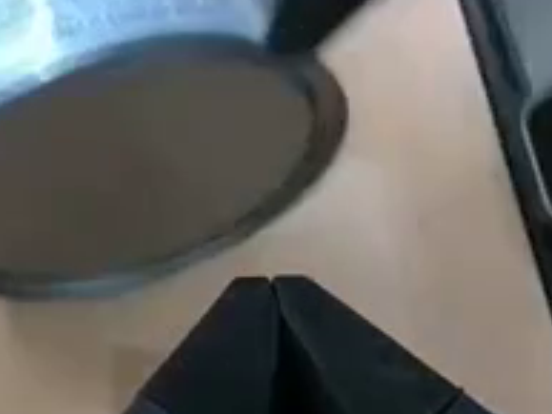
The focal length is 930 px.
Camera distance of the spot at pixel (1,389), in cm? 18.3 centimetres.
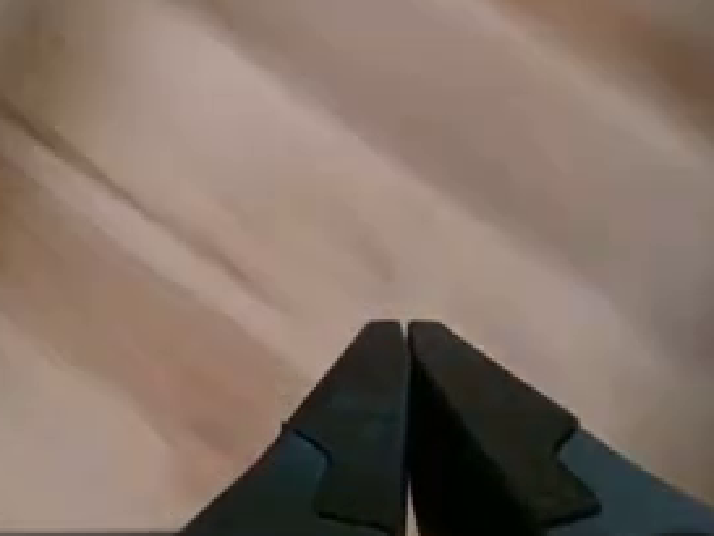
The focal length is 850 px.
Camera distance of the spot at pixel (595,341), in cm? 21.3 centimetres.
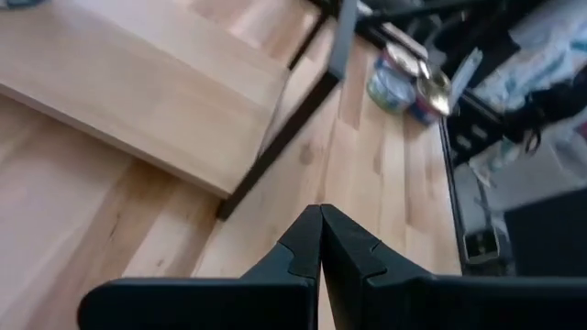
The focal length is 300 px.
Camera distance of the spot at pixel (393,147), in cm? 46.3 centimetres.
